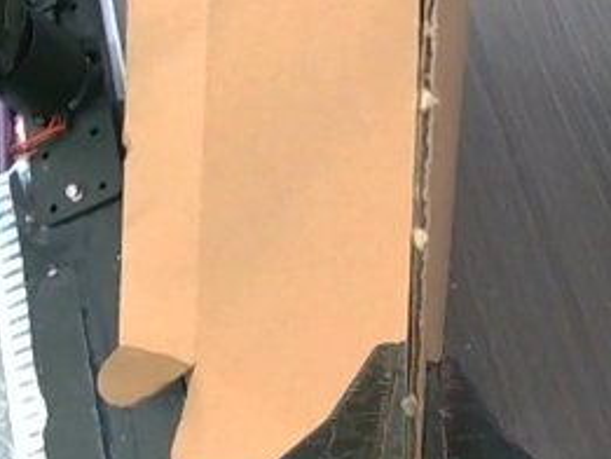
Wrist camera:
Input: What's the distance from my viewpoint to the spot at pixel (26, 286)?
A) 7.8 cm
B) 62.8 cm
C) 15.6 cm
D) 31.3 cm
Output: B) 62.8 cm
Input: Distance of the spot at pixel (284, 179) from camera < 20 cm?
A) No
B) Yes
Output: A) No
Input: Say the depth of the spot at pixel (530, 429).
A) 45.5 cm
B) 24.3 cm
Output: A) 45.5 cm
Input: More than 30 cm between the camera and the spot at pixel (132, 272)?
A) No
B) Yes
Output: B) Yes
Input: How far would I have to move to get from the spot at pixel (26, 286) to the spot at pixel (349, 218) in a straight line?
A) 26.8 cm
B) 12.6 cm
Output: A) 26.8 cm
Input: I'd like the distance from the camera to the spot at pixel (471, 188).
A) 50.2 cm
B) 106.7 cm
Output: A) 50.2 cm
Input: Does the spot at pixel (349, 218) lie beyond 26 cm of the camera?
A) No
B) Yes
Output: B) Yes
